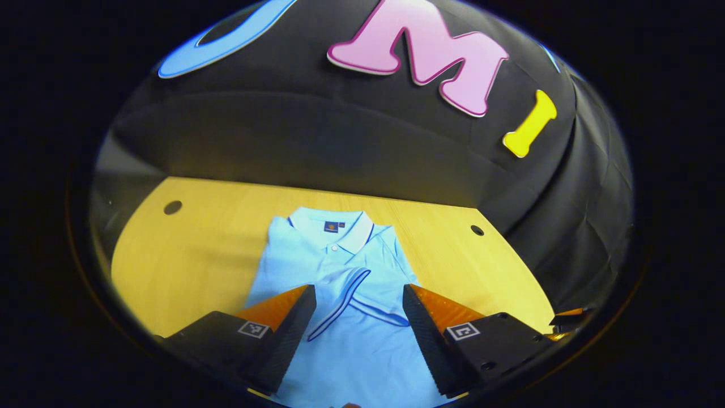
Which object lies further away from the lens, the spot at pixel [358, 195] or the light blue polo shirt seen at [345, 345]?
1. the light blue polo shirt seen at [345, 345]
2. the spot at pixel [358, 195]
2. the spot at pixel [358, 195]
